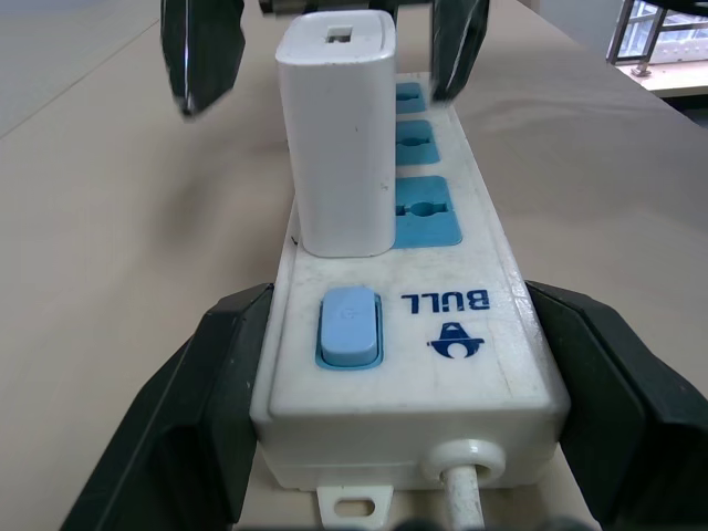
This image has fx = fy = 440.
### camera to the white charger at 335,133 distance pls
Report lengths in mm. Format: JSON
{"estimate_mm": 86}

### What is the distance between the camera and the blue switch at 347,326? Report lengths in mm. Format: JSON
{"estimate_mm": 84}

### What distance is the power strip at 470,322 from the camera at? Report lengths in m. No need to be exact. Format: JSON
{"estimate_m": 0.09}

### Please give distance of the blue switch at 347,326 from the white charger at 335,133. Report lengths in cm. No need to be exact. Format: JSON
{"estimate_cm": 4}

